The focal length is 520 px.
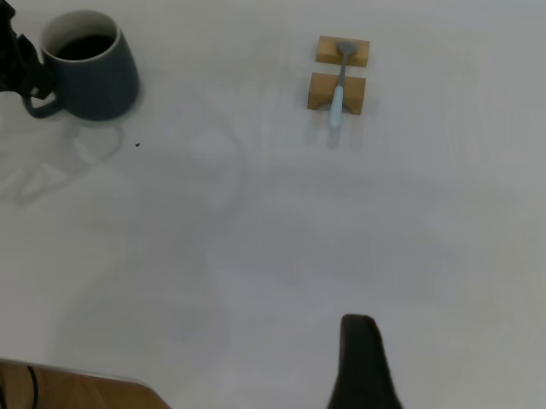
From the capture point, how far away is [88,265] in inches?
19.58

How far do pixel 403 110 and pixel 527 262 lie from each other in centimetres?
21.0

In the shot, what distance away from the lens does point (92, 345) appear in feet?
1.51

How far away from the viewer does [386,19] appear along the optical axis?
664mm

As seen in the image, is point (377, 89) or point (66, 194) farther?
point (377, 89)

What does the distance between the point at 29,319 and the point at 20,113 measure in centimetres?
24.4

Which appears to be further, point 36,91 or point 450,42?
point 450,42

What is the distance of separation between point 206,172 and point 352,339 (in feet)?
1.49

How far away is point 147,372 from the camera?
0.45m

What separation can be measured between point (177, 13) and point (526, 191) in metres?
0.47

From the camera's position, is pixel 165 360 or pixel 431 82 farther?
pixel 431 82

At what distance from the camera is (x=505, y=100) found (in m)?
0.60

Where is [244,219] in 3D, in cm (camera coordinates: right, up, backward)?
(-2.5, -1.1, -52.3)

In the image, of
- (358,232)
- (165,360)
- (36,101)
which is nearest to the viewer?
(165,360)

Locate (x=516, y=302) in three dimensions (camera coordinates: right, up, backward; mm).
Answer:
(228, -87, -483)

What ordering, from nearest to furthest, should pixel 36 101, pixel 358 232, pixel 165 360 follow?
1. pixel 165 360
2. pixel 358 232
3. pixel 36 101

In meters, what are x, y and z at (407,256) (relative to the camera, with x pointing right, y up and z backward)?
(0.134, -0.047, -0.504)

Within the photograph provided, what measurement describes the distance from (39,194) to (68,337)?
0.518ft

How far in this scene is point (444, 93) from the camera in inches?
23.82

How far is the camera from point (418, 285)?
1.606 ft

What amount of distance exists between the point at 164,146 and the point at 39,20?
259 millimetres

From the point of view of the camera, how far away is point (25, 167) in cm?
55.1

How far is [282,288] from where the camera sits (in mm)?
487
